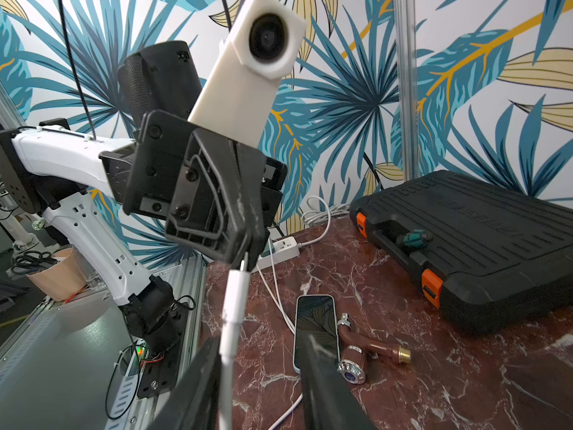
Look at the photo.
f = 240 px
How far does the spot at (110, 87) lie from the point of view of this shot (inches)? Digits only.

21.7

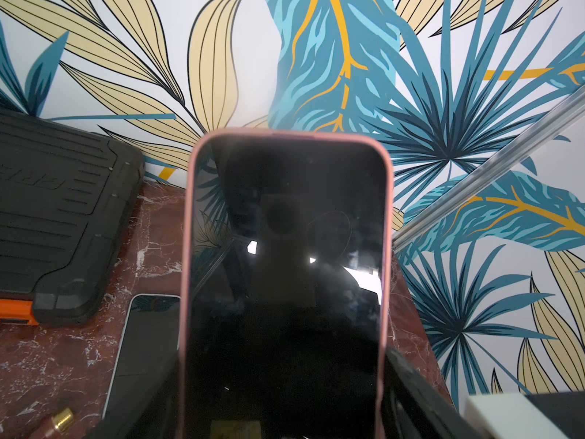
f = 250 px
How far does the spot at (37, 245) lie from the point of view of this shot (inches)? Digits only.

10.7

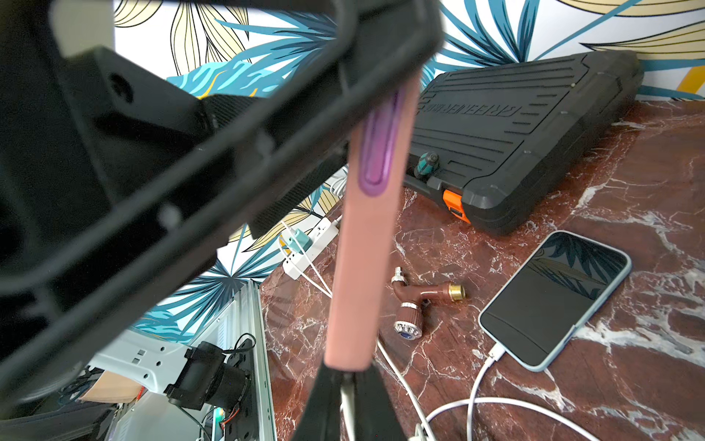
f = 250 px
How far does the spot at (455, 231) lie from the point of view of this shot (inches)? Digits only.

16.1

